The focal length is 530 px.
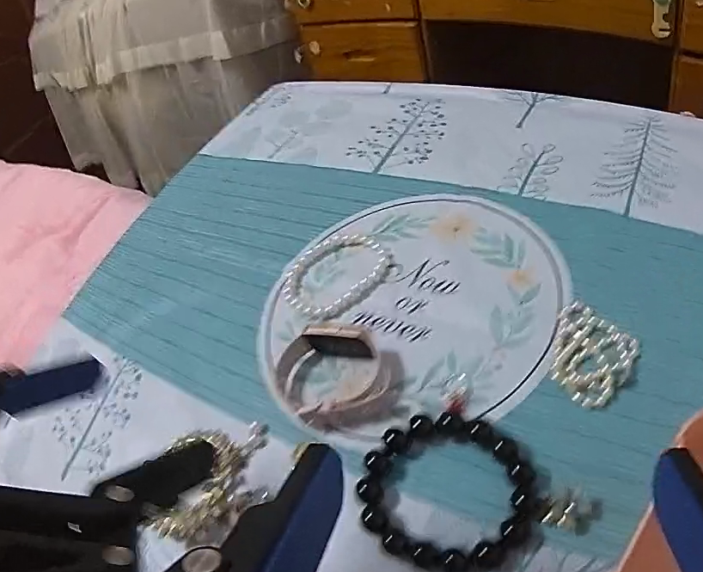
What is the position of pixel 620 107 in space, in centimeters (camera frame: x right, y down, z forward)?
(23.6, -17.0, 41.7)

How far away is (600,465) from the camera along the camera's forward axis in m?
0.225

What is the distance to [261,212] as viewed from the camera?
0.451 meters

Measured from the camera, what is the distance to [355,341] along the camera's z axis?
0.993 feet

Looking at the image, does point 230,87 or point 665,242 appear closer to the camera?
point 665,242

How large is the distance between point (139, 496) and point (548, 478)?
0.186 meters

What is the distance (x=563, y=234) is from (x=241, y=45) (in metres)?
1.104

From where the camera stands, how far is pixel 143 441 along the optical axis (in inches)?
12.91

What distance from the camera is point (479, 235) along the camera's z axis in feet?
1.163

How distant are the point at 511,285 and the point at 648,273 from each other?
0.088 meters

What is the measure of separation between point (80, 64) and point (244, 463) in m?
1.844

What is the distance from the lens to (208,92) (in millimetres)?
1335

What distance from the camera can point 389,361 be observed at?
0.307m

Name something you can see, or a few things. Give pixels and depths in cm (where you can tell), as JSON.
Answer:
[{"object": "gold-white bracelet", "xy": [595, 358]}, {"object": "teal mat", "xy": [199, 285], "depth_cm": 41.3}, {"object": "tree-print tablecloth", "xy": [560, 121], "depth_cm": 42.3}, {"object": "pink watch band", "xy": [337, 375]}, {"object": "black bead bracelet", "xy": [449, 495]}, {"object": "pearl bracelet", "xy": [341, 276]}]

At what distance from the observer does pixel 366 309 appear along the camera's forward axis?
0.341 m

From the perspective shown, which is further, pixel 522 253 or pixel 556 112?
pixel 556 112

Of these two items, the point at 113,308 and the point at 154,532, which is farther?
the point at 113,308

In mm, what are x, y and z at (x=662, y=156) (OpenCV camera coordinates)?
(241, -109, 358)
